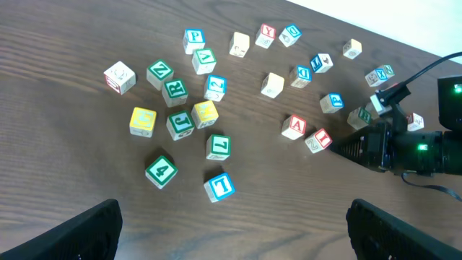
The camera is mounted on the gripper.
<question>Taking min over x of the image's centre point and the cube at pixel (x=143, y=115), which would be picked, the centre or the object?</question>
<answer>the object</answer>
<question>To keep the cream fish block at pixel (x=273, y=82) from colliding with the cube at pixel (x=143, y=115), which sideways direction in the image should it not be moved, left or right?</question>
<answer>left</answer>
